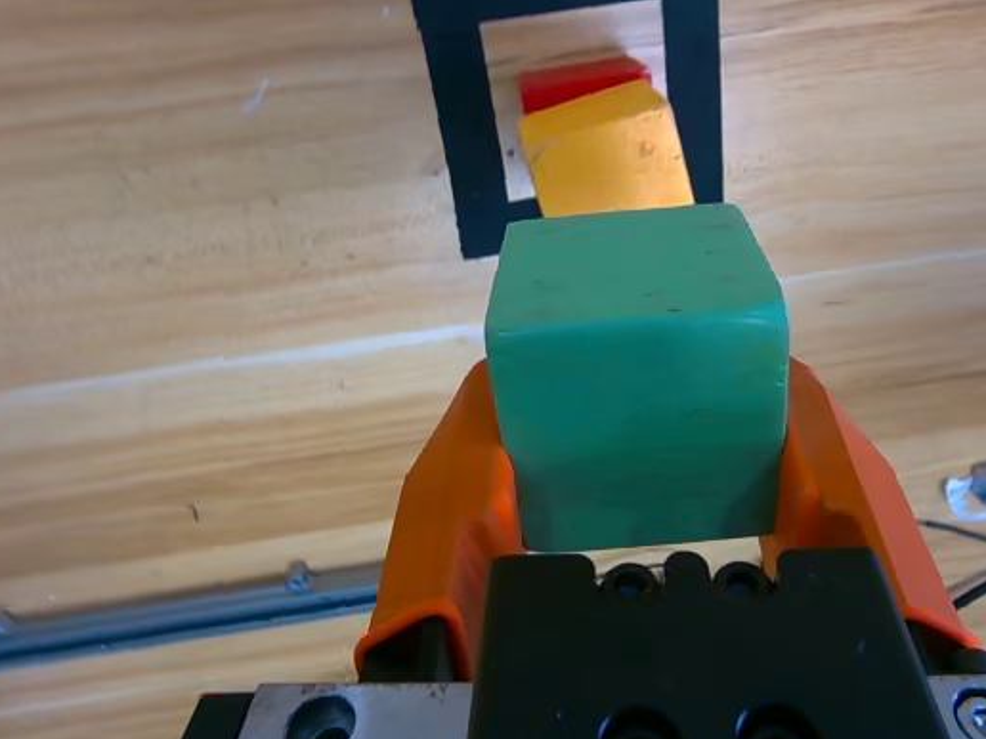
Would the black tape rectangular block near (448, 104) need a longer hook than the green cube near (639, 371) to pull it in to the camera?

yes

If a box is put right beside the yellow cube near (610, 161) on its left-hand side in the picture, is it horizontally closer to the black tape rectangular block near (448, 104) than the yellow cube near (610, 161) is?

yes

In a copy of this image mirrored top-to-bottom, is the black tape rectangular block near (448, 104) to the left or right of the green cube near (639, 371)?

left

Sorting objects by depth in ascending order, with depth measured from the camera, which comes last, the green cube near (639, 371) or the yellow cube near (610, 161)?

the yellow cube

